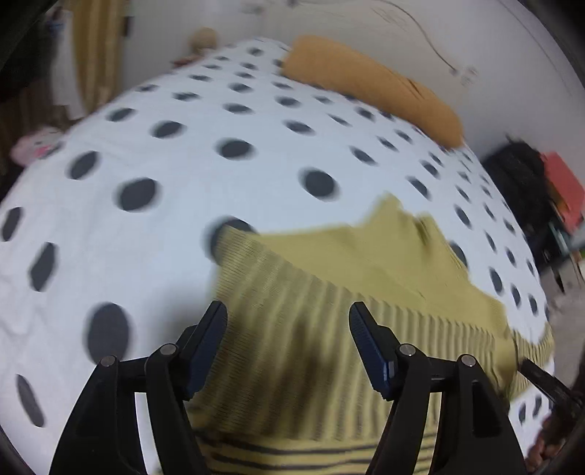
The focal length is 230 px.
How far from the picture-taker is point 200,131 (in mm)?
381

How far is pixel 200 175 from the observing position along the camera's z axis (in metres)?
0.313

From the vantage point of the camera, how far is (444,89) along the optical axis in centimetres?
108.9

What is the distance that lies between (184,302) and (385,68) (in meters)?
1.058

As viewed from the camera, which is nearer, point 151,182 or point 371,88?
point 151,182

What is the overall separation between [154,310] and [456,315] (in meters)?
0.413

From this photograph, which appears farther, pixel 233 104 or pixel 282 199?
pixel 233 104

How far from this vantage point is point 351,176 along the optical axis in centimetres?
40.6

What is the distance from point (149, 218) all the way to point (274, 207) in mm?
172

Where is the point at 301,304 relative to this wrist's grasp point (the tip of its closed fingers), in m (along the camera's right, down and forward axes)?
(0.014, 0.025, 0.094)

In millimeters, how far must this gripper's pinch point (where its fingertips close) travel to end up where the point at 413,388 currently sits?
88

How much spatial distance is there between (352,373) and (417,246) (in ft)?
0.780

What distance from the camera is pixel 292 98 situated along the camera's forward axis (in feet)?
1.962

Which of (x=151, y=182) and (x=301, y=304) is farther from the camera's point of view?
(x=151, y=182)

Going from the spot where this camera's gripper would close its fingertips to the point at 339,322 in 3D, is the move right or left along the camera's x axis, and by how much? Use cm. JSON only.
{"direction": "right", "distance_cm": 5.3}

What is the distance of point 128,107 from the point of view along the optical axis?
38.7 cm

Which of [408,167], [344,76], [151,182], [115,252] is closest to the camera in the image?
[115,252]

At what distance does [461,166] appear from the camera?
72.8cm

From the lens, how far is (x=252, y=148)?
0.384 m

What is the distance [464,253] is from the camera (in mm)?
375

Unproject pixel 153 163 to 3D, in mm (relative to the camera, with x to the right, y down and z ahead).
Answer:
(-220, -132, 303)

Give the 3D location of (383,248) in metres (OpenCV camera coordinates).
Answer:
(0.136, 0.005, 0.304)

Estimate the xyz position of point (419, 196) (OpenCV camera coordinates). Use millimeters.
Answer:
(297, -110, 442)

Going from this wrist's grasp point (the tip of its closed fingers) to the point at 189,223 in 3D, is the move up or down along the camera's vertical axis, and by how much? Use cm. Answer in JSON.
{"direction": "up", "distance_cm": 6.2}

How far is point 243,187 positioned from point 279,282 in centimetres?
16.2

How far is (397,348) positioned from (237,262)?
190mm

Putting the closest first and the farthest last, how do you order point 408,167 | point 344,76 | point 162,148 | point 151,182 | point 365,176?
1. point 151,182
2. point 162,148
3. point 365,176
4. point 408,167
5. point 344,76
